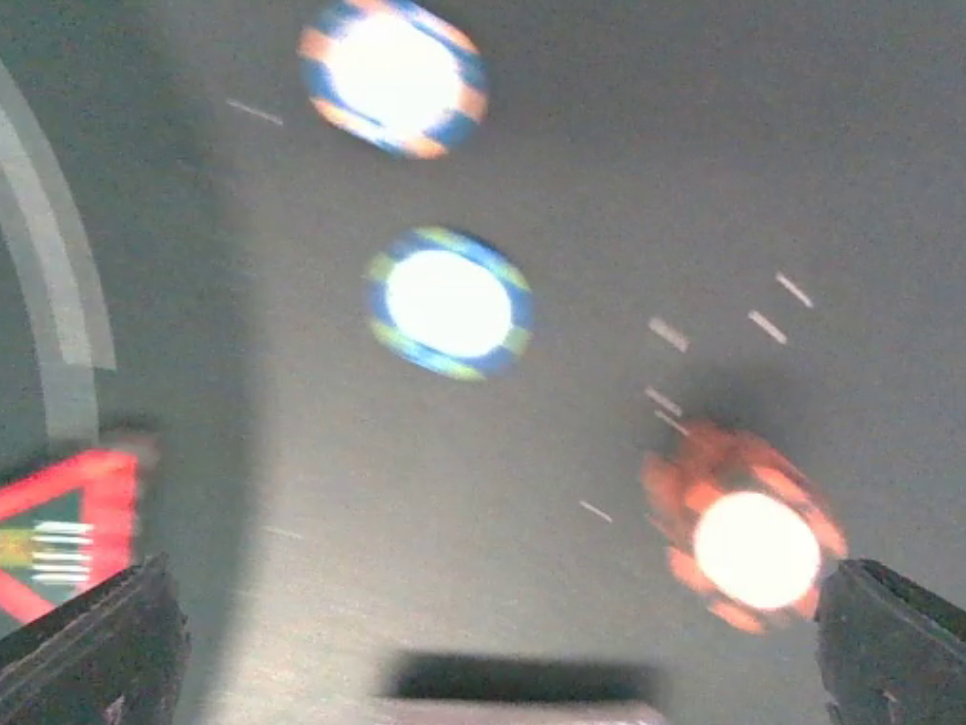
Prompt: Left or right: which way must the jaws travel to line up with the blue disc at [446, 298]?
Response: Left

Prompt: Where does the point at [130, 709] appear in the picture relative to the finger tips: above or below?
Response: Below

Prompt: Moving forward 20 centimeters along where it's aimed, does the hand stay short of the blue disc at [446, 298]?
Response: Nope

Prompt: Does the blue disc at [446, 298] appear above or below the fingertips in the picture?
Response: Above

